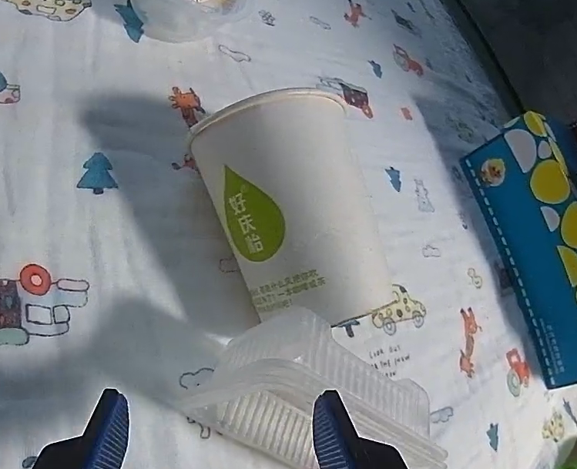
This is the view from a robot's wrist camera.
[request] How far is pixel (66, 296) from me, looking through this camera?
[reply] It's 145mm away.
[request] Could you figure out which of pixel (14, 130) and pixel (398, 71) is farther away?
[reply] It would be pixel (398, 71).
[request] For this image, is pixel (306, 227) less than 80mm away from the camera? (Y/N)
[reply] N.
[request] Which is farther out, pixel (241, 388) or pixel (484, 112)?
[reply] The more distant is pixel (484, 112).
[request] how far between pixel (56, 275) and pixel (14, 130)
[reply] My estimate is 60mm.
[request] How far is pixel (56, 275) from where the picture was taken?
[reply] It's roughly 146mm from the lens.
